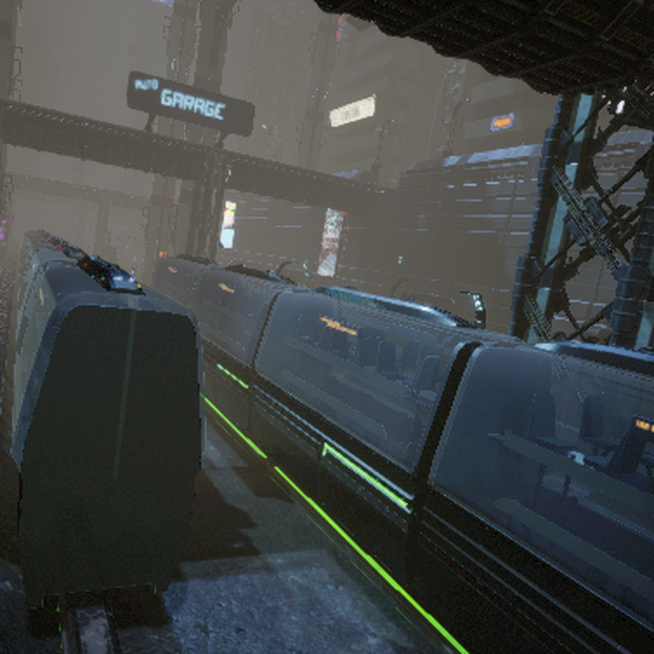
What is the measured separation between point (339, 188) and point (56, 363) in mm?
35289

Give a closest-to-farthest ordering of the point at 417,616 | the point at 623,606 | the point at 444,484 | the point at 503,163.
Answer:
the point at 623,606
the point at 444,484
the point at 417,616
the point at 503,163

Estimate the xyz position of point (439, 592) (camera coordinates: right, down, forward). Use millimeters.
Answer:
(1936, 4682, 9928)

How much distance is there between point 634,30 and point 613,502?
810 centimetres

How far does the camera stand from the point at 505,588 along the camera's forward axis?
28.2ft

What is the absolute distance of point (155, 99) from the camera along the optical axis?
104 feet

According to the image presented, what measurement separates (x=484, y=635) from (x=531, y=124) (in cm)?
4221

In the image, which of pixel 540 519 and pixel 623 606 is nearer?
pixel 623 606

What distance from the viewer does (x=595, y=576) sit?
815 centimetres

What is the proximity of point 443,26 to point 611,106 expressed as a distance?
674 cm

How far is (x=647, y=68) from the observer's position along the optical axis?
11118 millimetres

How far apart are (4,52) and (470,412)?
4286 cm

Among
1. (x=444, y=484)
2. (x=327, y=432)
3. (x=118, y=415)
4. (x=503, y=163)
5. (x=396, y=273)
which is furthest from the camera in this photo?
(x=396, y=273)

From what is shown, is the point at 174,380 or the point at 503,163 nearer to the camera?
the point at 174,380

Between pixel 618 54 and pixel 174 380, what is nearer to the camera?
pixel 174 380

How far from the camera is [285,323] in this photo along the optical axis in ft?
57.0

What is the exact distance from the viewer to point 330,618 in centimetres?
1103

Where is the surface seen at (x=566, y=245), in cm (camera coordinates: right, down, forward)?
(530, -182, 1315)

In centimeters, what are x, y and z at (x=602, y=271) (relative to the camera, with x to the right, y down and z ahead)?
(1270, -256, 2744)

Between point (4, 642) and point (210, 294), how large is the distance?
17.8m

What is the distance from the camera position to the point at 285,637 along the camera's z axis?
401 inches

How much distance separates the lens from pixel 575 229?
12901 millimetres

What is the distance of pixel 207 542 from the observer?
12931 millimetres
